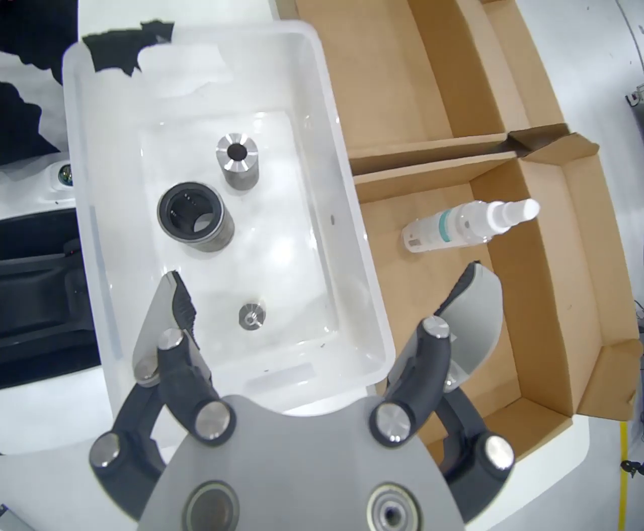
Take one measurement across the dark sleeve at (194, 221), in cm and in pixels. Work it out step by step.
Physical size ≈ 4.9 cm
Edges: (182, 243), (212, 189)
Size in pixels = sqrt((212 - 182)^2 + (243 - 189)^2) = 62 px
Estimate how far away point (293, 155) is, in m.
0.282
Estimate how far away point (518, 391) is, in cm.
30.8
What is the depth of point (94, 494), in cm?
41.5
